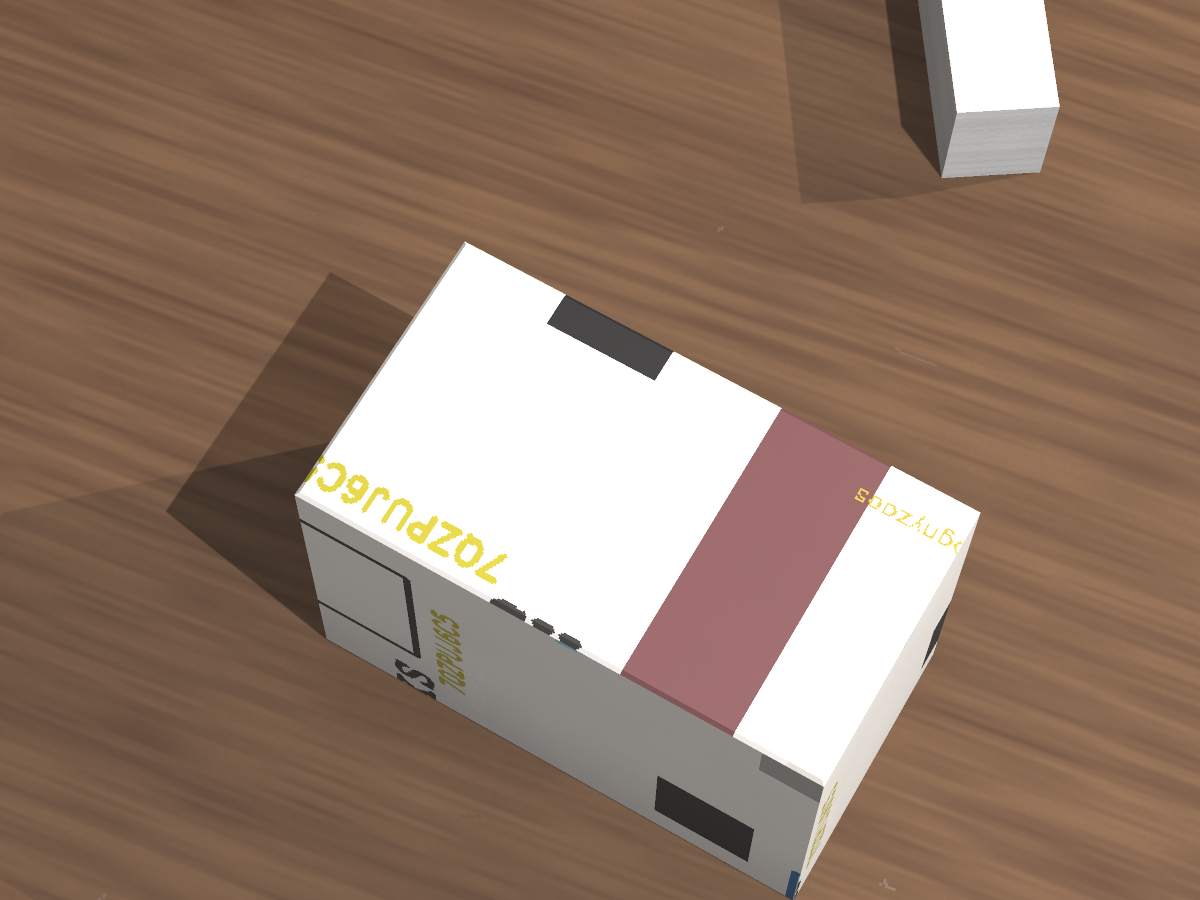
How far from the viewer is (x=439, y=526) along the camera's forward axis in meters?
0.569

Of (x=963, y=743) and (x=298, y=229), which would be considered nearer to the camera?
(x=963, y=743)

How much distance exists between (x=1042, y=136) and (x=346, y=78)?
0.162 m

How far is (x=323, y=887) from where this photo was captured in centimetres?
62.6

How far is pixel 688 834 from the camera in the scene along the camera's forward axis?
625 mm

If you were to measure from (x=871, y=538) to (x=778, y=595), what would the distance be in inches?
0.84

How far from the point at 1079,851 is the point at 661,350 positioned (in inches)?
5.69

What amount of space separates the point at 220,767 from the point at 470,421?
0.109 meters

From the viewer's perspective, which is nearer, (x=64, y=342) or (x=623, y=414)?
(x=623, y=414)

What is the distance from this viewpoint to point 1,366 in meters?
0.673

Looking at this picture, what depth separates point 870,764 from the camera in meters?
0.636

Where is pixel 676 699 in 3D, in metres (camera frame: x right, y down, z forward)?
(0.014, 0.046, 0.555)

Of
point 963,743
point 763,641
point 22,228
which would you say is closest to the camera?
point 763,641

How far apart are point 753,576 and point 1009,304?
144 millimetres

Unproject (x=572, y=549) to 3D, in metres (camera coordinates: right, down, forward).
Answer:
(-0.005, 0.019, 0.567)

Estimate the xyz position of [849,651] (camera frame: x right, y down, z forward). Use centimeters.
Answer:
(4.7, 3.8, 55.9)

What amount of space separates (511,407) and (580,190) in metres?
0.125

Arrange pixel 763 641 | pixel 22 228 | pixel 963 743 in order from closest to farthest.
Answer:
pixel 763 641
pixel 963 743
pixel 22 228

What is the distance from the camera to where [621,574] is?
1.854ft

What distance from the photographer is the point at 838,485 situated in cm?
57.3

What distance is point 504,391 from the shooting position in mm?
580

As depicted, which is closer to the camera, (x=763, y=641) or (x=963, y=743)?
(x=763, y=641)

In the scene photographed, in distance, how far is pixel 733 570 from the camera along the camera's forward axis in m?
0.566
